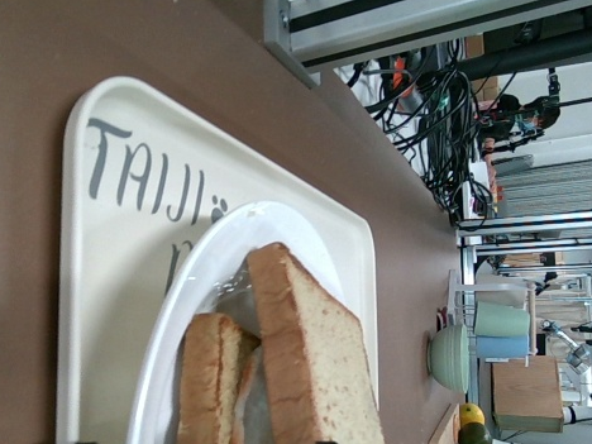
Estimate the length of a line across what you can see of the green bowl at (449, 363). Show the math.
Physical size ≈ 10.4 cm
Opposite edges: (448, 326), (448, 387)
Apparent size = 387 − 326 = 61 px
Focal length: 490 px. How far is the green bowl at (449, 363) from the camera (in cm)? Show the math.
Depth = focal length × physical size ÷ apparent size = 490 × 10.4 ÷ 61 = 83.5 cm
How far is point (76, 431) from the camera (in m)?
0.163
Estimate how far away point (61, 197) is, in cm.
17.2
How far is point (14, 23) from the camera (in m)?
0.158
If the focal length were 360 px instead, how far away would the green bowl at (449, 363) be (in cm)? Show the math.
Depth = focal length × physical size ÷ apparent size = 360 × 10.4 ÷ 61 = 61.4 cm
